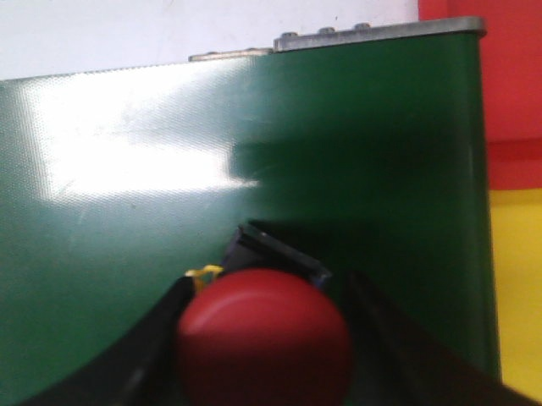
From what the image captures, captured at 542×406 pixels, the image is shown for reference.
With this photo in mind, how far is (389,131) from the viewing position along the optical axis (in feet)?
0.525

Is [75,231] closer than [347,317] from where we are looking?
No

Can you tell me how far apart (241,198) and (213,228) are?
0.053 ft

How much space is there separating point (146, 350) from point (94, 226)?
100mm

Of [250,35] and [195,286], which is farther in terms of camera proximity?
[250,35]

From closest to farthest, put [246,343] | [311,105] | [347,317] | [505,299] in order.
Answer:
[246,343], [347,317], [311,105], [505,299]

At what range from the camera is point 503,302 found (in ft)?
0.749

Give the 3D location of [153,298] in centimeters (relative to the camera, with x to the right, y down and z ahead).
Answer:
(-4.5, 4.1, 16.5)

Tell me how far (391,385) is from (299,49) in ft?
0.398

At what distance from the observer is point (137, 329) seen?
0.279ft

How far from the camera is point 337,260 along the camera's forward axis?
0.534 ft

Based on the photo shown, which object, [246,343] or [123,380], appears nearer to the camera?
[123,380]

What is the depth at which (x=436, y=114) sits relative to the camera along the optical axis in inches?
6.27

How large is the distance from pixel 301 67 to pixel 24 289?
13.9 centimetres

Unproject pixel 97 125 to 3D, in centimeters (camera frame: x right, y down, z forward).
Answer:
(-6.6, -2.6, 16.2)

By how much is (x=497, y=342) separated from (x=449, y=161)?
74 mm

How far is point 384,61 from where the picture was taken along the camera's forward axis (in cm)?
15.9

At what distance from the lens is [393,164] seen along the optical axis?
16.0cm

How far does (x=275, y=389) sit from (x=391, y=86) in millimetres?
116

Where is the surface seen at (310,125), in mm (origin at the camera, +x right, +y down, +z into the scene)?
(16, -26, 160)

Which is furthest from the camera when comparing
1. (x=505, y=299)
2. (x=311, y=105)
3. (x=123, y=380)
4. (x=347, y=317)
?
(x=505, y=299)

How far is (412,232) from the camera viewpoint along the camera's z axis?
0.162 meters

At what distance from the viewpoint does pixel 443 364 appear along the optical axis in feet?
0.235
